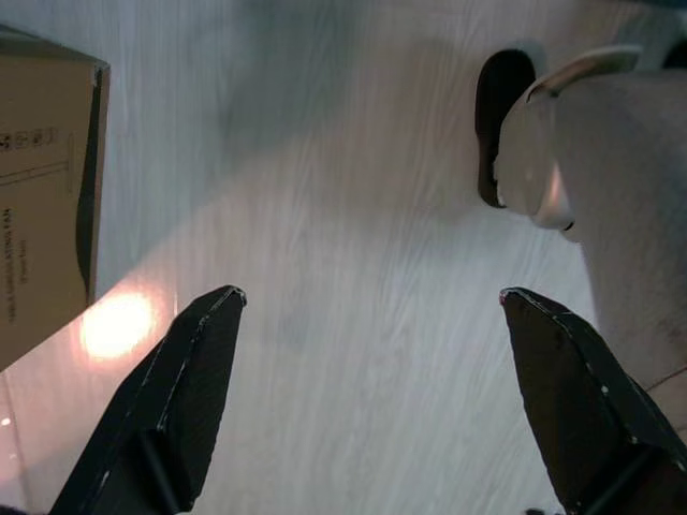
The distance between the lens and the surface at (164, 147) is 60cm.
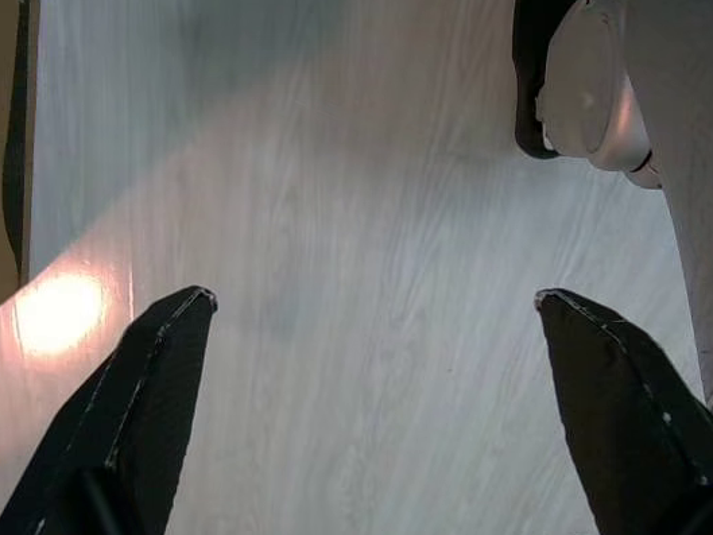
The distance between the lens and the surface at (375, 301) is 68cm.
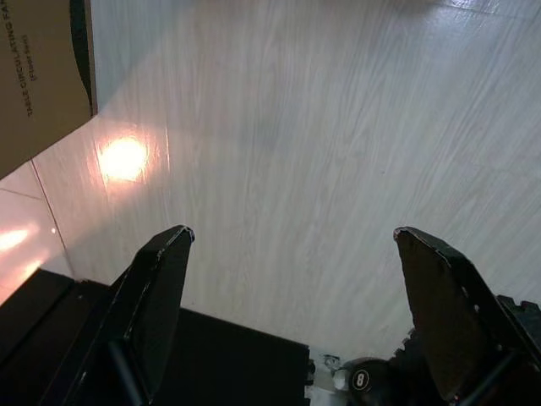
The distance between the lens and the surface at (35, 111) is 52cm.
